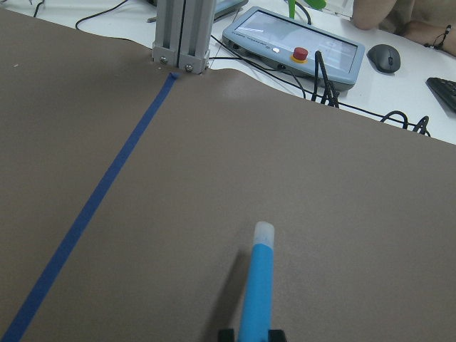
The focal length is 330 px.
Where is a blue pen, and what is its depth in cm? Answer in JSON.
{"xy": [255, 320], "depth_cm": 17.2}
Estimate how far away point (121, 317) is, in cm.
21.8
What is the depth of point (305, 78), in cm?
69.5
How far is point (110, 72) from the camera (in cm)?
39.6
